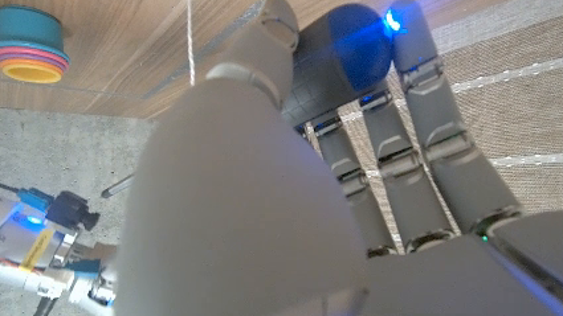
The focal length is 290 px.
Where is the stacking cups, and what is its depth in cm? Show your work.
Location: (29, 45)
Endpoints: (24, 81), (38, 10)
Span in pixels = sqrt((38 - 24)^2 + (81 - 10)^2) = 72 px
Actual span: about 8.3 cm
Distance = focal length * actual span / span in pixels = 290 * 8.3 / 72 = 33.4 cm
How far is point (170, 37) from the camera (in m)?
0.44
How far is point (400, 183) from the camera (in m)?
0.11
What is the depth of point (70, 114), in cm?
82.6
